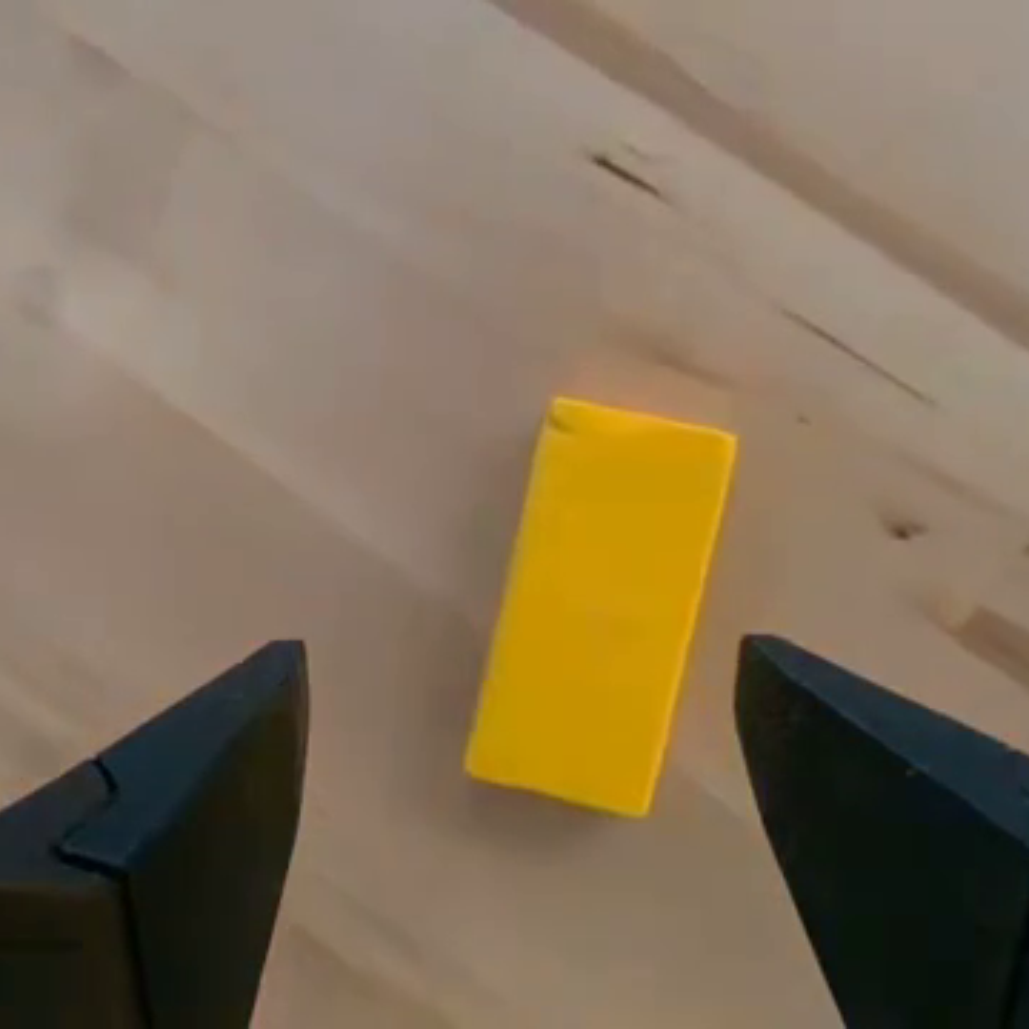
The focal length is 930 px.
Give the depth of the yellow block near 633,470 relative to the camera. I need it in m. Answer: That's 0.143 m.
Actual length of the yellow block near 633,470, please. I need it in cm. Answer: I'd guess 6.1 cm.
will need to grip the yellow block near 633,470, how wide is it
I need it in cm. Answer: 2.8 cm wide.
